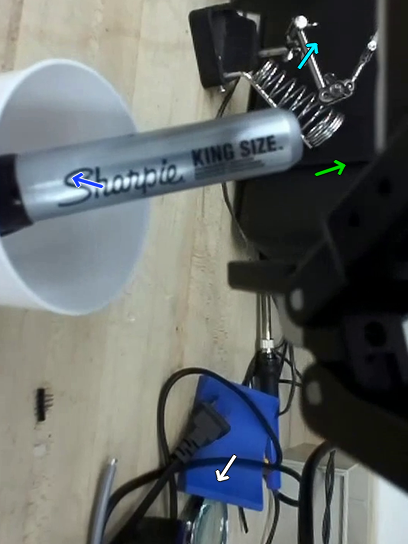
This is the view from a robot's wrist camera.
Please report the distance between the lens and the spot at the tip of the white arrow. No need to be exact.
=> That's 41 cm.
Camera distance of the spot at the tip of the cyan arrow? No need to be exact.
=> That's 44 cm.
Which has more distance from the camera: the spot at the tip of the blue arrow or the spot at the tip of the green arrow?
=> The spot at the tip of the green arrow, it's more distant.
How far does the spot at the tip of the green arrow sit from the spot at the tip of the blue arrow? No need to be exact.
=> My estimate is 31 cm.
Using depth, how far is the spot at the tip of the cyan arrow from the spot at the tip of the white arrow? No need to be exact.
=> ~34 cm
